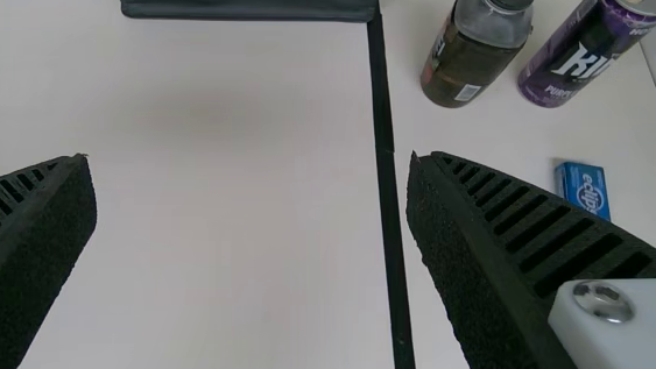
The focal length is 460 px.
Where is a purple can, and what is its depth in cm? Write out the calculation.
Location: (592, 37)
Endpoints: (571, 13), (612, 60)
Span in the image = sqrt((612 - 571)^2 + (60 - 13)^2) = 62 px
True span ≈ 5.6 cm
Distance from the camera = focal length * true span / span in the image = 460 * 5.6 / 62 = 41.5 cm
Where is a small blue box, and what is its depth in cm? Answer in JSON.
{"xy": [583, 190], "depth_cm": 43.6}
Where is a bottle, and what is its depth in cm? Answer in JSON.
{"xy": [481, 33], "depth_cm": 38.5}
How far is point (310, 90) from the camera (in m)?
0.50
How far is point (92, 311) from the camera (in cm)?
40.7
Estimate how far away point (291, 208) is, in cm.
44.8
